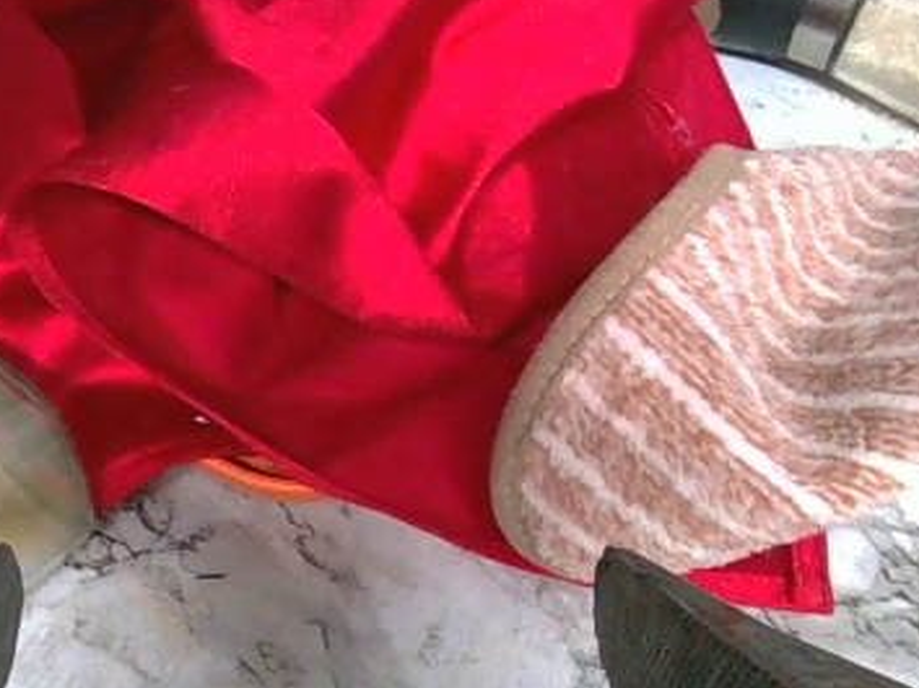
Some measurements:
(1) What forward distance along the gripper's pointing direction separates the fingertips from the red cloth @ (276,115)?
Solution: ~12.4 cm
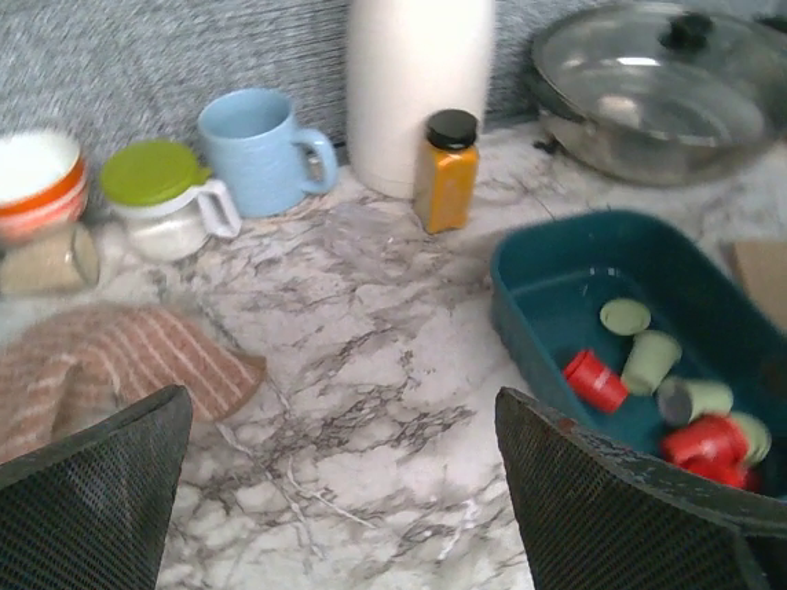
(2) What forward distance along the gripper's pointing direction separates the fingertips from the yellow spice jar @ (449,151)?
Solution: ~31.9 cm
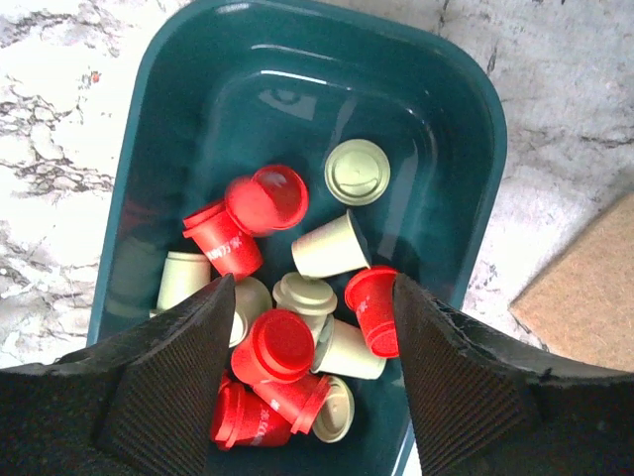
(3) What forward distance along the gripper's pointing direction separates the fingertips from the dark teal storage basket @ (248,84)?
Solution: ~13.0 cm
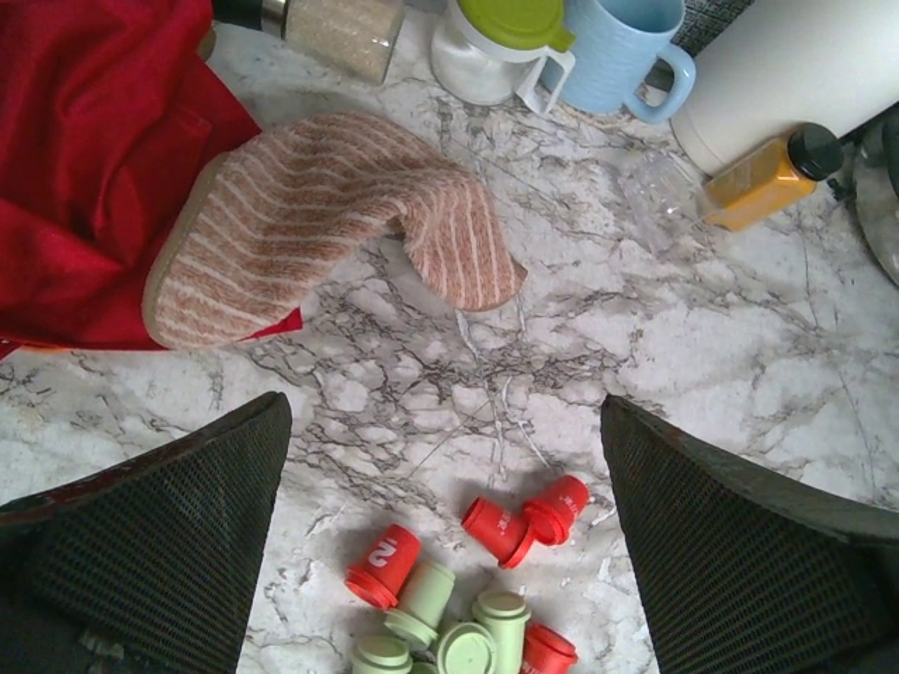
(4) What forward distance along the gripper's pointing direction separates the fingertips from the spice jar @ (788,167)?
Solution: ~29.6 cm
